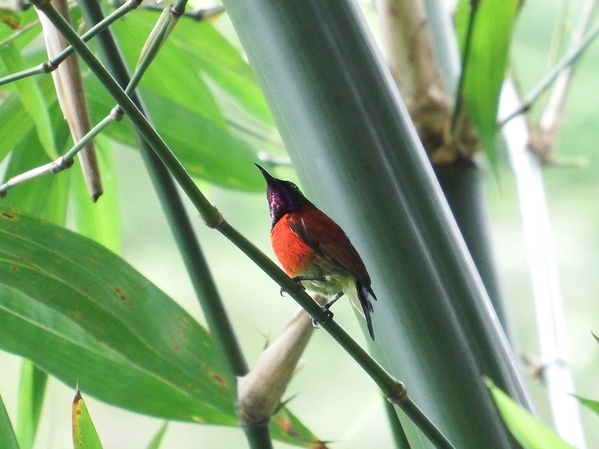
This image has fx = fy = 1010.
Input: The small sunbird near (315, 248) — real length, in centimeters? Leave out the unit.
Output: 9.2
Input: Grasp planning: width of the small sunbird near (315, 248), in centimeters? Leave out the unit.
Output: 3.1
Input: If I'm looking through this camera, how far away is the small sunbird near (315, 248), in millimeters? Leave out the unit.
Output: 430
